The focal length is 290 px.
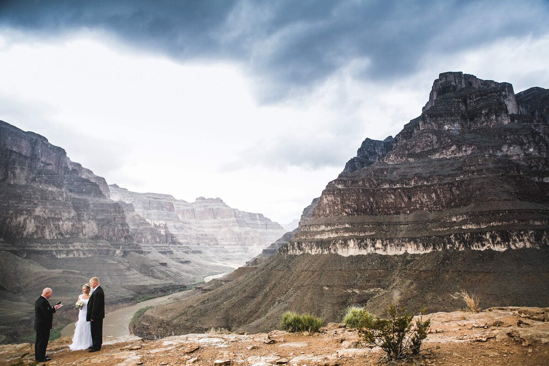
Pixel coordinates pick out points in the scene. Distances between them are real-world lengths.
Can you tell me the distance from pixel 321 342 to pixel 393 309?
426cm

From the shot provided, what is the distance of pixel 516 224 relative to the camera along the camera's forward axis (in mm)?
45719

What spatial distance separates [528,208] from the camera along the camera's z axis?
1870 inches

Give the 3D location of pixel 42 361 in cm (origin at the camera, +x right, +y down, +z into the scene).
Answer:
(-813, 627, 1031)

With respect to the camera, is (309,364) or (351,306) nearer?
(309,364)

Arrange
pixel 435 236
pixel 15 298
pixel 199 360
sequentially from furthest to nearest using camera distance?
pixel 15 298 → pixel 435 236 → pixel 199 360

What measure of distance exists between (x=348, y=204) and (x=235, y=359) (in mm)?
62145

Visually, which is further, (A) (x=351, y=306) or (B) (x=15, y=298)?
(B) (x=15, y=298)

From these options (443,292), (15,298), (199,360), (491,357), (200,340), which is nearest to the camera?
(491,357)

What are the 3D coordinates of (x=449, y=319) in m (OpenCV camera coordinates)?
(8.58, 6.72, 14.46)

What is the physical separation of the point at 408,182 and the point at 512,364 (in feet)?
213

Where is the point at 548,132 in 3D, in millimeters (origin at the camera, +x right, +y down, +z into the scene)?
(66701, -12294, 71500)

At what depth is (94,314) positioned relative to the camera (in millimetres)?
11109

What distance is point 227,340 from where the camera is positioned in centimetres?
1302

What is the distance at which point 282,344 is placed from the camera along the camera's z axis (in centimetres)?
1189

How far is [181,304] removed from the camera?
6231 centimetres

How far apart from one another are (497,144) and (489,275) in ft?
126

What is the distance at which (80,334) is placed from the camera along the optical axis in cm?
1155

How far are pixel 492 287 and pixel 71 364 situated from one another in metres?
44.8

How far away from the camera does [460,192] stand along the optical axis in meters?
57.2

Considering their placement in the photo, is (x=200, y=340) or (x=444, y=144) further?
(x=444, y=144)

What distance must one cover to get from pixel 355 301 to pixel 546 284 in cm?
2307

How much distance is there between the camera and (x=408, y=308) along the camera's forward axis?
38.3 meters
